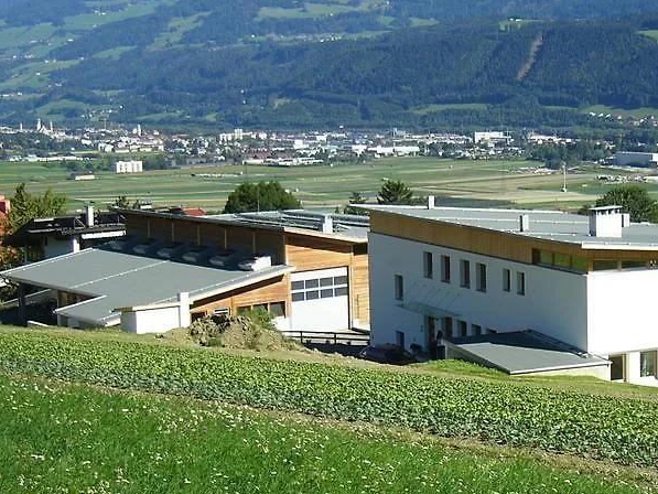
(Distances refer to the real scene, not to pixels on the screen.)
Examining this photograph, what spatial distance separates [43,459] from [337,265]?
3131cm

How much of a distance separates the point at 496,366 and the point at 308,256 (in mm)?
15195

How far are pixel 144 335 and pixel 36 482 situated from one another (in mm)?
22651

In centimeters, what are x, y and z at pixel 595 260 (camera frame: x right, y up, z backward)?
(650, -33, -3158)

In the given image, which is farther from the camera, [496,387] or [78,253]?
[78,253]

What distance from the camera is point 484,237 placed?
114 feet

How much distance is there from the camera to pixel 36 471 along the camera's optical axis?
1295 cm

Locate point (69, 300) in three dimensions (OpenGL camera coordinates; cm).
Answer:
(-891, -185, -4561)

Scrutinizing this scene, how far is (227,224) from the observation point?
46.0 metres

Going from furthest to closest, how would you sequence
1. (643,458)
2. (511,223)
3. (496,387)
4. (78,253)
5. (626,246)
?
(78,253) > (511,223) > (626,246) > (496,387) > (643,458)

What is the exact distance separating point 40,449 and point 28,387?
16.8ft

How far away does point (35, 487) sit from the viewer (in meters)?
12.3

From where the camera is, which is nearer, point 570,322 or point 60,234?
point 570,322

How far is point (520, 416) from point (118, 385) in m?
6.57

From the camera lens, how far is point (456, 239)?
3649 centimetres

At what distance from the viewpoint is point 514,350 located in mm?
31243

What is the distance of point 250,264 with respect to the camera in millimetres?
42921

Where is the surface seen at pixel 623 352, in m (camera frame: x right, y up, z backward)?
(7.23, -2.59, -31.81)

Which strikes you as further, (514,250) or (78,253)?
(78,253)

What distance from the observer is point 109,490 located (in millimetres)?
12332

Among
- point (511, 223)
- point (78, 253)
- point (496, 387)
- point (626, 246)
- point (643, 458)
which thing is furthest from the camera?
point (78, 253)

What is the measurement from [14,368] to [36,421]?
752 cm

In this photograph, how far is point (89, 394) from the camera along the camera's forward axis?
62.3 feet
